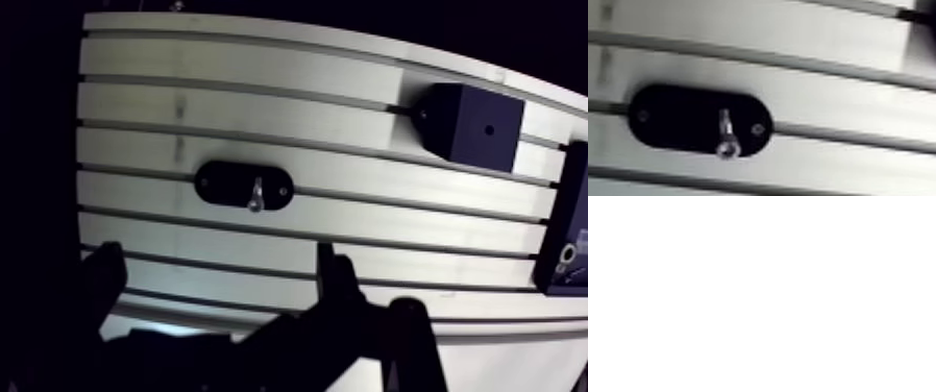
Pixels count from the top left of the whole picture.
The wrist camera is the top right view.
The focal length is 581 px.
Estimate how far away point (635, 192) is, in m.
0.438
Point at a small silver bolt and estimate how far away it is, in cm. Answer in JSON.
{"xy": [726, 138], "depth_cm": 37.7}
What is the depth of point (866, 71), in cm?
42.0
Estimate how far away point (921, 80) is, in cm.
42.3
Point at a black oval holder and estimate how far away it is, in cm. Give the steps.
Location: (676, 116)
Endpoints: (626, 109), (773, 132)
Apparent size = √((773 - 626)² + (132 - 109)²) = 149 px
Real size ≈ 10.7 cm
Distance from the camera = focal length · real size / apparent size = 581 · 10.7 / 149 = 41.7 cm
